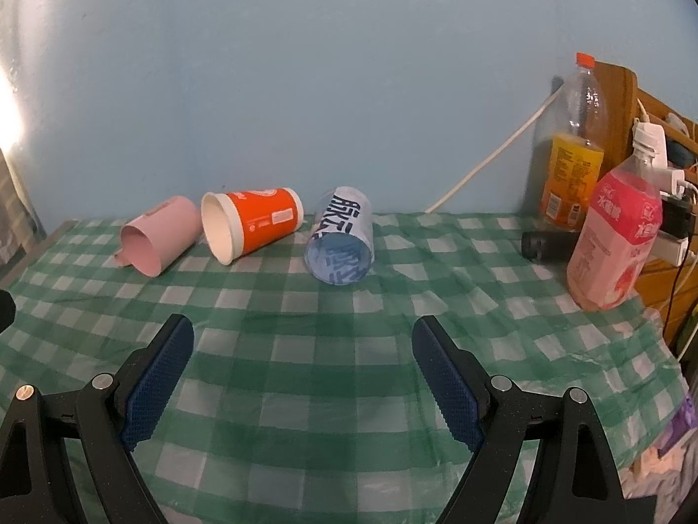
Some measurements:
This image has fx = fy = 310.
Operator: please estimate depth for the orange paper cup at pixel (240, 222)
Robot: ~33.2 cm
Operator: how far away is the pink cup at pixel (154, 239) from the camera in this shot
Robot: ~32.3 cm
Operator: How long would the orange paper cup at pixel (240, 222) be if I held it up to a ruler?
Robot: ~12.8 cm
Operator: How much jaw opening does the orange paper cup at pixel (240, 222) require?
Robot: ~7.0 cm
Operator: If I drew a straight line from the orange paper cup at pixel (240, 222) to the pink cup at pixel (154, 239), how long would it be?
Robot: ~10.4 cm
